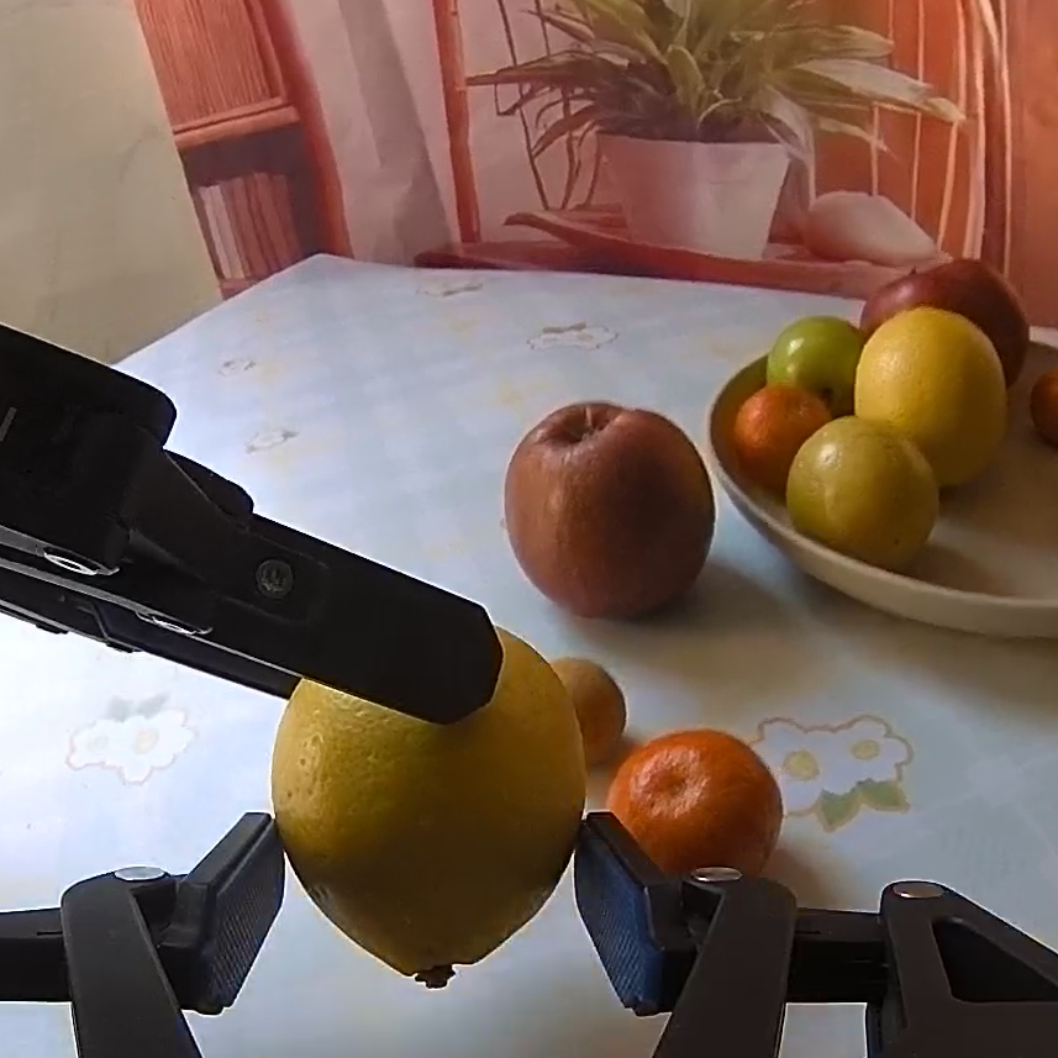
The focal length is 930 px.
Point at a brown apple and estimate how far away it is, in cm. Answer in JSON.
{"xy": [611, 506], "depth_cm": 24.7}
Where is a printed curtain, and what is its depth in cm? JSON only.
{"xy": [720, 0], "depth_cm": 47.0}
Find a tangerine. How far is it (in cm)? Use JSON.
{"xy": [698, 796], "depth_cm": 17.9}
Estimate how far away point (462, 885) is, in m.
0.123
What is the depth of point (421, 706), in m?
0.120
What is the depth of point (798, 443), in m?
0.287
